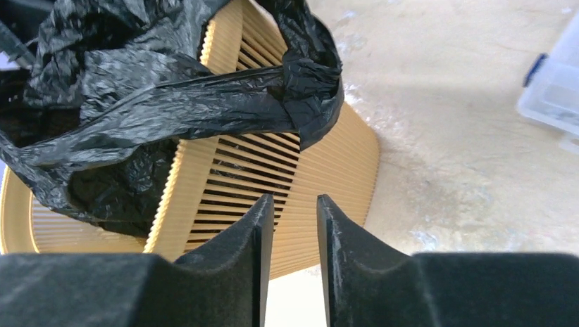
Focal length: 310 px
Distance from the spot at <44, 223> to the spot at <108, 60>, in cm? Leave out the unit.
21.9
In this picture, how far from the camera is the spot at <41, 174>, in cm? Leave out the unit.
20.6
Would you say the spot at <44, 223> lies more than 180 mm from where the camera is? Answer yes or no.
yes
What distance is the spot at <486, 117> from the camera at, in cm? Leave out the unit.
33.0
